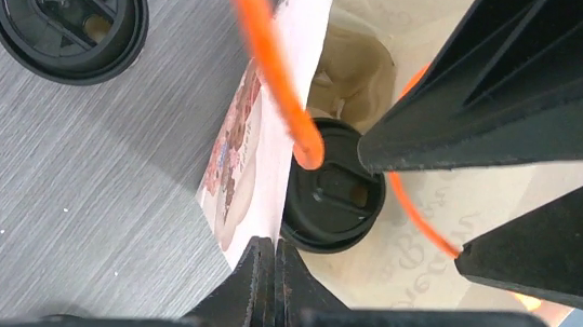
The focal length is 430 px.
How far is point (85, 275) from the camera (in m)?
0.39
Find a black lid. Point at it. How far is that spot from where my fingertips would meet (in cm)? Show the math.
Where the fingertips would meet: at (272, 245), depth ≈ 14.9 cm
Black lid: at (335, 201), depth ≈ 26.4 cm
Forward = object depth - fingertip depth = 26.4 - 14.9 = 11.5 cm
Right of the fingertips ≈ 3.7 cm
Down from the fingertips ≈ -1.3 cm
Distance = sqrt(forward^2 + right^2 + down^2) = sqrt(11.5^2 + 3.7^2 + (-1.3)^2) = 12.2 cm
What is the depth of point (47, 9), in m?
0.24
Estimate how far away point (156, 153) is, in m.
0.38
